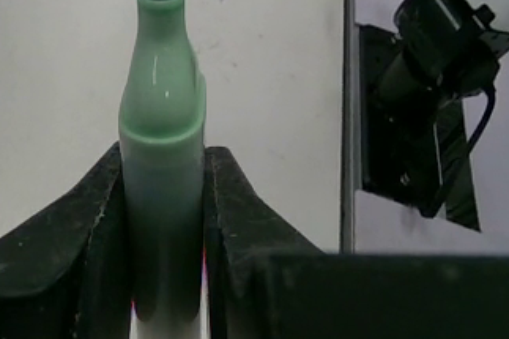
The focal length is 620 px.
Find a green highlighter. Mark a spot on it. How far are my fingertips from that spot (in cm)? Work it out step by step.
Where the fingertips would meet: at (172, 159), depth ≈ 14.9 cm
Green highlighter: at (163, 111), depth ≈ 9.9 cm
Ahead = object depth - fingertip depth = 9.9 - 14.9 = -5.0 cm
Right of the fingertips ≈ 0.0 cm
Down from the fingertips ≈ -1.3 cm
Distance = √(ahead² + right² + down²) = √((-5.0)² + 0.0² + (-1.3)²) = 5.2 cm
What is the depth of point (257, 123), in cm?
52.5
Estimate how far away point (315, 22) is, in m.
0.63
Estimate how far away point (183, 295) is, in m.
0.12
